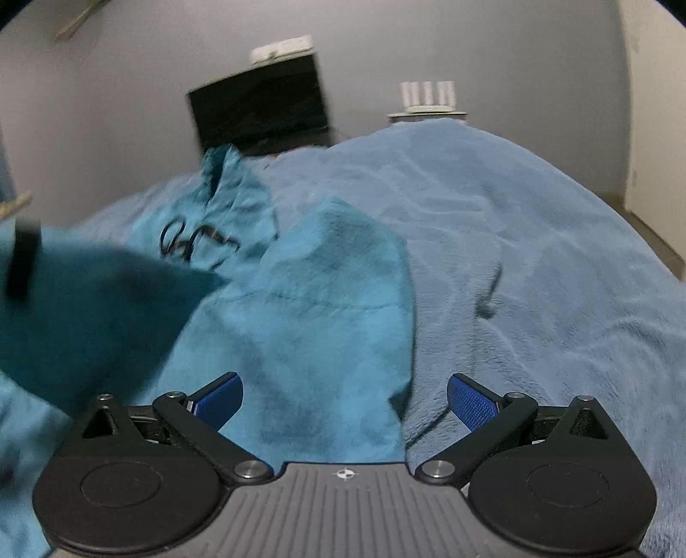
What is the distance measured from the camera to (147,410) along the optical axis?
0.08 m

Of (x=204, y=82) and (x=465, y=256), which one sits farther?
(x=204, y=82)

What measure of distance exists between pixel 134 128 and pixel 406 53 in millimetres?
1971

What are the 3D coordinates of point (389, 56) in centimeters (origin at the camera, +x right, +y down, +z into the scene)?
(28.2, -142.5, 147.1)

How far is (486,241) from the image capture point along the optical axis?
1.006ft

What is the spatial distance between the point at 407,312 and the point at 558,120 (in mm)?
2124

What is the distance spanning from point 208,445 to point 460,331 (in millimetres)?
206

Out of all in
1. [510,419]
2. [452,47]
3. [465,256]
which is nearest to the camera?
[510,419]

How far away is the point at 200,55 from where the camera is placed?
154.5cm

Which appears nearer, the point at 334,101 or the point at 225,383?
the point at 225,383

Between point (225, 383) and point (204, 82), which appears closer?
point (225, 383)

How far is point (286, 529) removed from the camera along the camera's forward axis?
0.143 ft

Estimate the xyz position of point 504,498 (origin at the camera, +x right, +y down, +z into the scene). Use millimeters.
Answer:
(30, 35, 46)

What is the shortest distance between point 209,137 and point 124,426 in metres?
2.19

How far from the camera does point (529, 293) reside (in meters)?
0.24

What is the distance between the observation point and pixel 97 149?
188.5 centimetres

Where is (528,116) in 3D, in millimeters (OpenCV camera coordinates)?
(1143, -1140, 1500)

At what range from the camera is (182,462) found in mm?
56

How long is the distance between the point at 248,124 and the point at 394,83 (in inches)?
35.46

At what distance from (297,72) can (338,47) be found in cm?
29.6

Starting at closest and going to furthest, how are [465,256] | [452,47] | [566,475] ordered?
[566,475]
[465,256]
[452,47]

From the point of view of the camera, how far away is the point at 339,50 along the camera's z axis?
4.883 ft

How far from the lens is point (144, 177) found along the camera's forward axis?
205.1cm
